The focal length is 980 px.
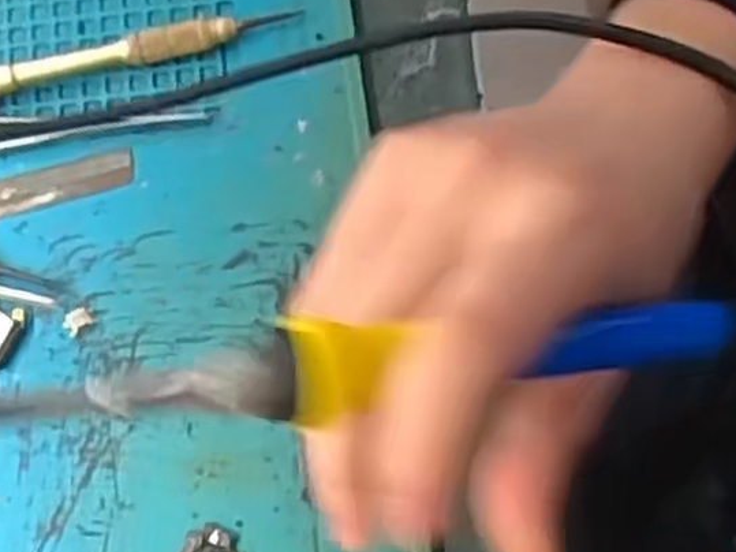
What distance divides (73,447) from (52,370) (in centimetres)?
2.6

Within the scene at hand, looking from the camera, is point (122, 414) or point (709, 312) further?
point (122, 414)

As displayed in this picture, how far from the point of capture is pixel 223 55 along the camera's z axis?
13.50 inches

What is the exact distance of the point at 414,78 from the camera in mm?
340

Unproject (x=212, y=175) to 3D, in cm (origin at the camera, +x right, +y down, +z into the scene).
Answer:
(-5.1, -3.3, 32.9)

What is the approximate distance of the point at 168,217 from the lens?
324mm

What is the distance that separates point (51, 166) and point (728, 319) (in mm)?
218

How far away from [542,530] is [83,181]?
192 mm

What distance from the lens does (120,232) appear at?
322mm

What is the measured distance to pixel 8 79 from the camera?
330mm

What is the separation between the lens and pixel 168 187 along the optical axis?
12.89 inches

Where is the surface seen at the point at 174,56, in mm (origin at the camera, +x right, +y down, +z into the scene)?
(-65, -73, 340)

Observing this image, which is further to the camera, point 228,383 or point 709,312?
point 228,383

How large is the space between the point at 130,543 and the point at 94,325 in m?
0.070

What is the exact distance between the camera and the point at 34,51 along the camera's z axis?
13.61 inches

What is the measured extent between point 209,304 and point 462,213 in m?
0.122

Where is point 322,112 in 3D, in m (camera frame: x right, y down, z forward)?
(-0.015, -0.053, 0.333)

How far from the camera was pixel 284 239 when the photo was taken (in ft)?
1.052

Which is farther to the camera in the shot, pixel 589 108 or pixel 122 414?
pixel 122 414

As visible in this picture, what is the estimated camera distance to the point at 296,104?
33.4 centimetres

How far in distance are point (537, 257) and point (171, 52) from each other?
0.603ft
